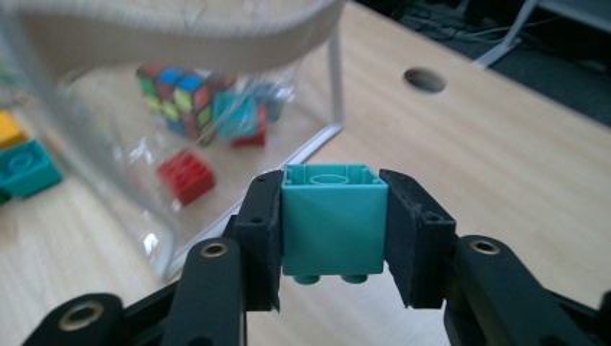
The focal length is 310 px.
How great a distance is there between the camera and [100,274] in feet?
0.672

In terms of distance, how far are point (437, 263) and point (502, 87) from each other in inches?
15.02

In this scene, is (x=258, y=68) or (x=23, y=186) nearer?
(x=258, y=68)

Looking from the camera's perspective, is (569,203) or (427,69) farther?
(427,69)

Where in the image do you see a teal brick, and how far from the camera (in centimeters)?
[332,218], 8.8 centimeters

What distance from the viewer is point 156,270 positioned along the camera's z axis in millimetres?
208

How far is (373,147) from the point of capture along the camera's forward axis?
29.2 centimetres

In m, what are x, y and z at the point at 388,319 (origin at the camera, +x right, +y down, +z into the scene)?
(0.054, 0.094, 0.201)

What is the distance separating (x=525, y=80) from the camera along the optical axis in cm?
152.2

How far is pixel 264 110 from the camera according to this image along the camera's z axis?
0.963 feet

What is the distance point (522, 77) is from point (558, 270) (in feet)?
5.462

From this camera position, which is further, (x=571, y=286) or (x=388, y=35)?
(x=388, y=35)

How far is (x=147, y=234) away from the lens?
224mm

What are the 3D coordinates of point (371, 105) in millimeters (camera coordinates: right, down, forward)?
(70, -72, 329)

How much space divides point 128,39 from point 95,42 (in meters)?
0.011

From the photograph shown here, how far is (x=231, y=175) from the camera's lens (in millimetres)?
261

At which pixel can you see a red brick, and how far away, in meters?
(186,175), 0.234 meters

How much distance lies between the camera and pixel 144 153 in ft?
0.876

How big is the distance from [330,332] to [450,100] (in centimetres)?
27.6
